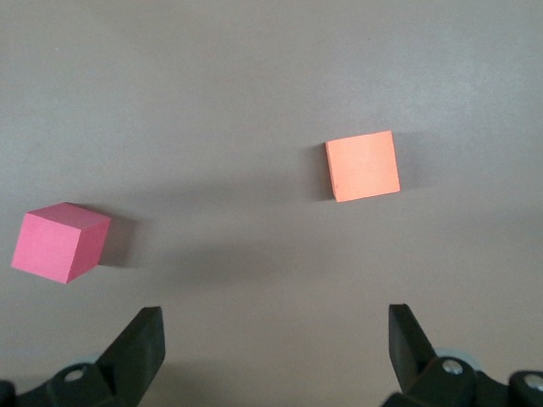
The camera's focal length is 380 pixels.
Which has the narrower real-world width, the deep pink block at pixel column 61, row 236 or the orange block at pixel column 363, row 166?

The orange block.

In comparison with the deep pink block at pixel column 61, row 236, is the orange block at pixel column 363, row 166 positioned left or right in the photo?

Right.

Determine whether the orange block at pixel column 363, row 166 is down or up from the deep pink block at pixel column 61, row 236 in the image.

Up.

